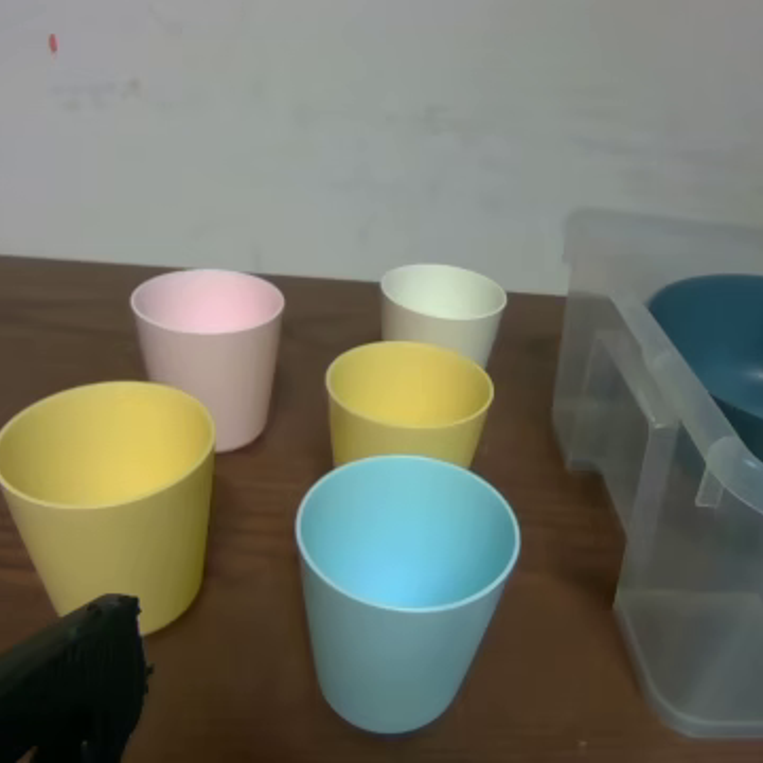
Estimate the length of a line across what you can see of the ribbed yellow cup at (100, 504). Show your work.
Actual size ≈ 6.8 cm
Edges: (6, 499), (209, 511)
Apparent size = √((209 - 6)² + (511 - 499)²) = 203 px
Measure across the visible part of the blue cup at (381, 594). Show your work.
Actual size ≈ 6.4 cm
Edges: (304, 594), (499, 594)
Apparent size = 499 - 304 = 195 px
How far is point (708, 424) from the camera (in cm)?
21.1
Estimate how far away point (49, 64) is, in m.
0.493
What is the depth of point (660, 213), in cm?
60.5
